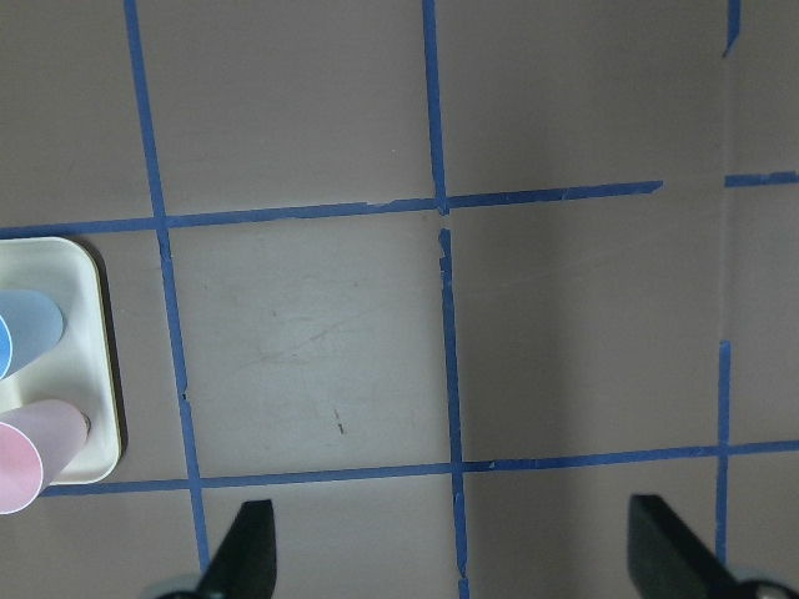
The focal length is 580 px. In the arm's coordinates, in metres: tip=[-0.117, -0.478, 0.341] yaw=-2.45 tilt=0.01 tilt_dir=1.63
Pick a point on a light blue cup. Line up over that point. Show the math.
Light blue cup: at (31, 321)
Going straight down, the gripper lands at: (421, 320)
Error right in the picture ≈ -0.310 m
Error up in the picture ≈ 0.013 m
Picture right, in the arm's axes = (cos(yaw), sin(yaw)) = (cos(-2.45), sin(-2.45)) = (-0.770, -0.638)
Picture up, in the arm's axes = (-sin(yaw), cos(yaw)) = (0.638, -0.770)
Move = error right × picture right + error up × picture up = -0.310 × (-0.770, -0.638) + 0.013 × (0.638, -0.770) = (0.247, 0.188) m
Goal = tip + move = (-0.117, -0.478) + (0.247, 0.188) = (0.130, -0.290) m
Length of the move = √(0.247² + 0.188²) = 0.310 m
Lined up to begin with (within 0.02 m)? 0.310 ≥ 0.02, so no
